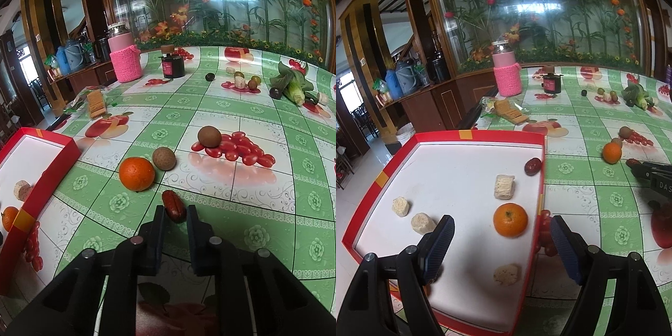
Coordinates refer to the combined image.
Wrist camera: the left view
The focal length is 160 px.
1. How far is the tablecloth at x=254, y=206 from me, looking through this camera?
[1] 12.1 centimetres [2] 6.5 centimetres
[1] 12.1 centimetres
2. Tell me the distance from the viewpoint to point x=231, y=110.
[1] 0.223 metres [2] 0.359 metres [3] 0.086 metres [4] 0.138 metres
[1] 0.223 metres
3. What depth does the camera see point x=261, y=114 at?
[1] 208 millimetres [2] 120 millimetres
[1] 208 millimetres
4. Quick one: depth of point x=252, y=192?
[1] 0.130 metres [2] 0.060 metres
[1] 0.130 metres
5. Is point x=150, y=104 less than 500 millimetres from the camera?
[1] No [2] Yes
[2] Yes
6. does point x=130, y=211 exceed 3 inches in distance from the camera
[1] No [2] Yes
[2] Yes
